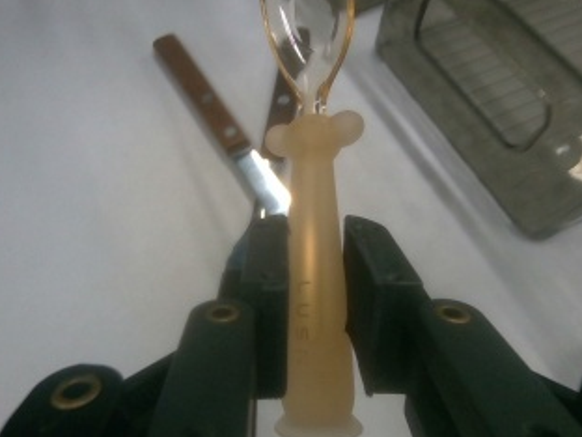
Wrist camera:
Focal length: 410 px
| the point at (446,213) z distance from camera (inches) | 8.1 |
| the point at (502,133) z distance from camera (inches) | 7.3 |
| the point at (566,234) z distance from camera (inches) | 8.0 |
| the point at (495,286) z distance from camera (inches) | 7.4 |
